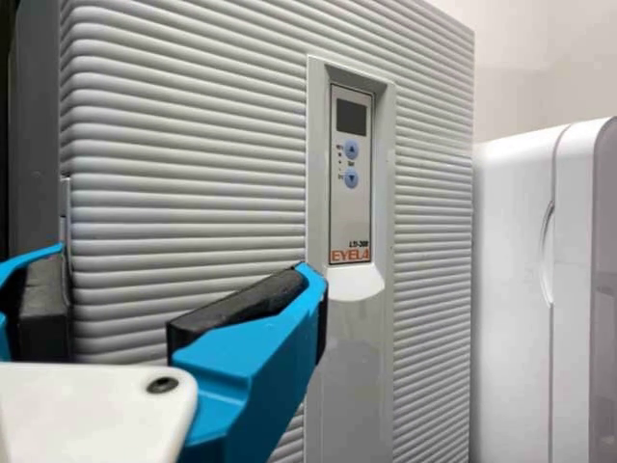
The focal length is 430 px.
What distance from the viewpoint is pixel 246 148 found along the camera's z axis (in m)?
0.221

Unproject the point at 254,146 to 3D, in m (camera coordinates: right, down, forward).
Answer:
(-0.026, -0.042, 0.224)

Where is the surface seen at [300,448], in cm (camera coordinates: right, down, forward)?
(-0.2, 12.5, 24.9)

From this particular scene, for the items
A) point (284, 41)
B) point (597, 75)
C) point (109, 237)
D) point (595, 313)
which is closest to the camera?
point (109, 237)

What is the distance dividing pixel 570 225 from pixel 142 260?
279mm

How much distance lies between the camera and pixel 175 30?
199 millimetres

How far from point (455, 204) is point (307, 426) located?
197mm

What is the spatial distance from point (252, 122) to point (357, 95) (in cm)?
8.0

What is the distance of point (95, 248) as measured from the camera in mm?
183

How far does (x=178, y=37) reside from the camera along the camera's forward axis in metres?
0.200

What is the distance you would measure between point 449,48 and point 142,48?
0.750 ft

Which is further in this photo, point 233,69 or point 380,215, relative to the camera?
point 380,215

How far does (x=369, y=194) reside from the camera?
0.912 feet

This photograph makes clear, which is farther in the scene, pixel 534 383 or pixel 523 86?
pixel 523 86

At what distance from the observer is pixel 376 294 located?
279mm

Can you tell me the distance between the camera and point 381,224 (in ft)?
0.926

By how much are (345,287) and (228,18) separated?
160 mm

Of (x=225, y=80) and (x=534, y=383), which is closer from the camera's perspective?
(x=225, y=80)

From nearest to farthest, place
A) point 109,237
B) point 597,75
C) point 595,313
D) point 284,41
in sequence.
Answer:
1. point 109,237
2. point 284,41
3. point 595,313
4. point 597,75

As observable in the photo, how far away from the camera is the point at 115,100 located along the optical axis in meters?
0.185

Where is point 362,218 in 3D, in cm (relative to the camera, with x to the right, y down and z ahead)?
(3.7, -0.6, 27.5)

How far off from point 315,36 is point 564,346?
0.270 m

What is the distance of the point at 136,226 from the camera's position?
0.191m
